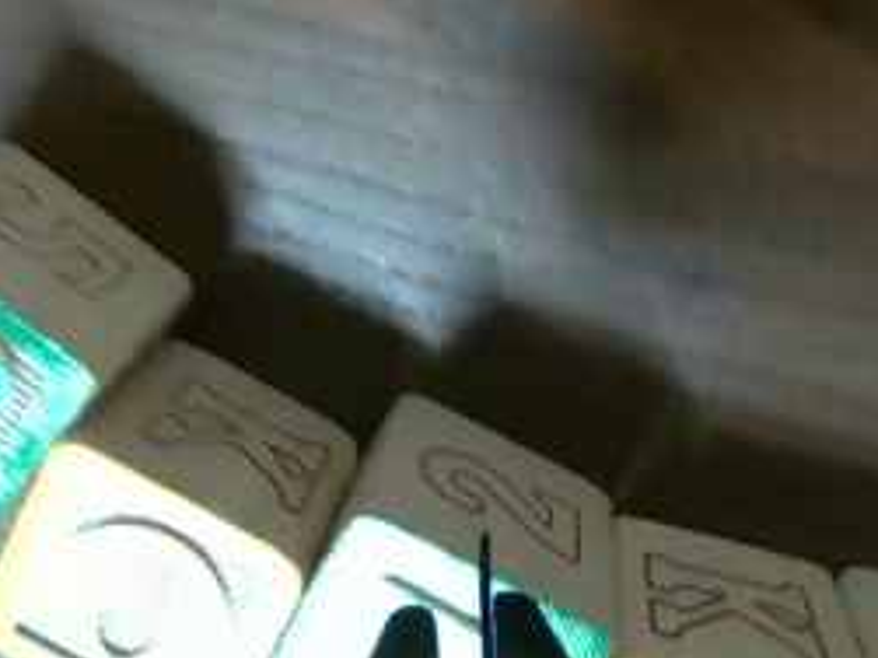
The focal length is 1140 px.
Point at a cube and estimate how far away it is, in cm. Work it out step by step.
Position in the image: (166, 544)
Edge pixels: (43, 470), (293, 604)
Size in the image = √((293 - 43)² + (604 - 470)²) = 284 px
Physical size ≈ 3.0 cm
Distance from the camera = focal length · physical size / size in the image = 1140 · 3.0 / 284 = 12.0 cm
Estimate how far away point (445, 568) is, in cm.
11.6
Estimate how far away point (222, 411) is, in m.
0.13
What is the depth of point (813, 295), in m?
0.13
